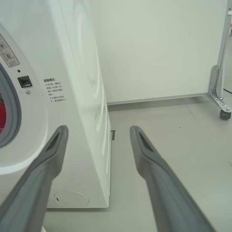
A straight line from the surface at (119, 218) to the surface at (40, 176) would be 509 mm long.
A straight line from the surface at (227, 176) to the surface at (220, 123) would be 309 mm long.
A straight line from the surface at (63, 10) to the surface at (224, 221) would be 635 mm long.
In the depth comparison of the surface at (105, 207) and the surface at (227, 176), the closer one is the surface at (105, 207).
From the lens, the surface at (224, 221) is about 465 mm away.
The camera sees the surface at (119, 218) at a depth of 481 mm.
The image puts the surface at (40, 176) at a depth of 63 mm.
Checking the surface at (63, 10) against the surface at (220, 123), the farther from the camera turns out to be the surface at (220, 123).
